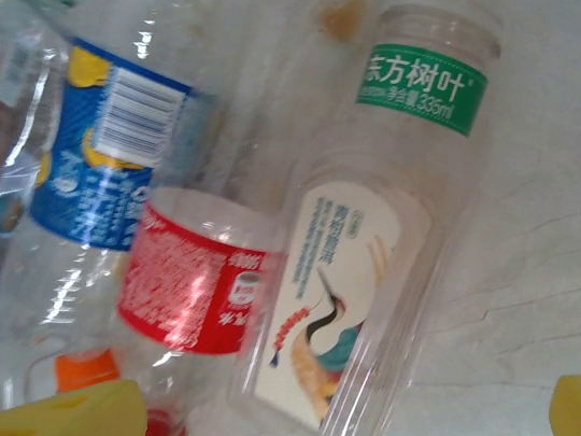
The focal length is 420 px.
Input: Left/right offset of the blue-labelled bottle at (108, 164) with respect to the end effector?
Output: 0.093 meters left
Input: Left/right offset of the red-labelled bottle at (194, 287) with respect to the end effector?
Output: 0.053 meters left
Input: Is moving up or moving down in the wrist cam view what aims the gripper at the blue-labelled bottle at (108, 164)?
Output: up
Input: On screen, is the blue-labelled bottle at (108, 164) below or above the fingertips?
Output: above
